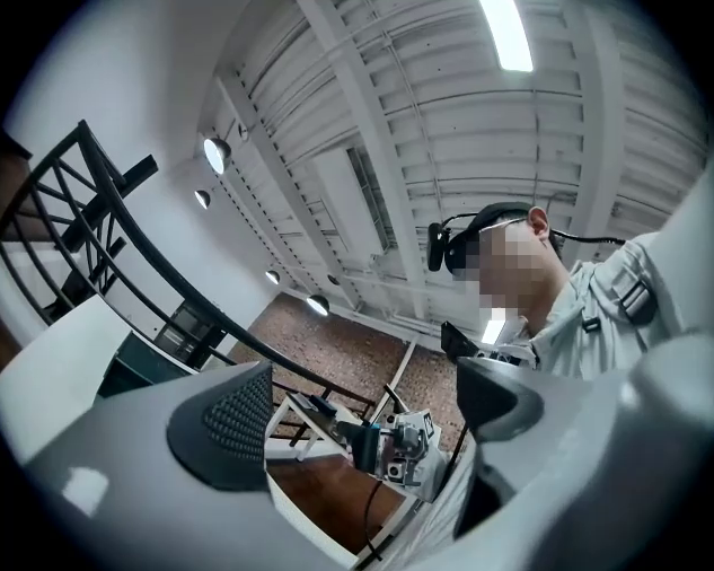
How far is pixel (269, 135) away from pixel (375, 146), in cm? 195.6 centimetres
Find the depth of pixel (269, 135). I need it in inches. 77.0 inches
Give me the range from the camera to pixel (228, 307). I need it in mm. 4098 millimetres
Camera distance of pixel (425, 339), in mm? 3123 millimetres
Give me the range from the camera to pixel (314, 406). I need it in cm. 118.4 centimetres
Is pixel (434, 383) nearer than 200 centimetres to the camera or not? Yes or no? No
